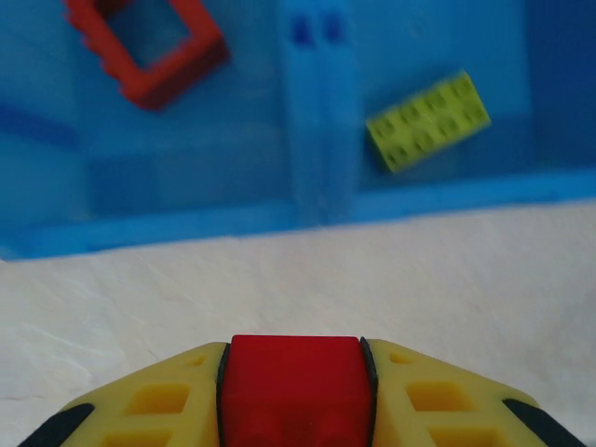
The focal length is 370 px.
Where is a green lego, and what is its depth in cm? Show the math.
Pixel: (428, 121)
Opposite edges: (377, 147), (478, 97)
Apparent size = √((478 - 377)² + (147 - 97)²) = 113 px
Real size ≈ 6.2 cm
Depth = focal length · real size / apparent size = 370 · 6.2 / 113 = 20.3 cm
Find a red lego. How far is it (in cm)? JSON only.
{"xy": [296, 391], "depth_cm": 6.7}
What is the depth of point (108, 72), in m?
0.20
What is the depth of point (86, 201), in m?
0.22
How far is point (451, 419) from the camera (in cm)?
5.6
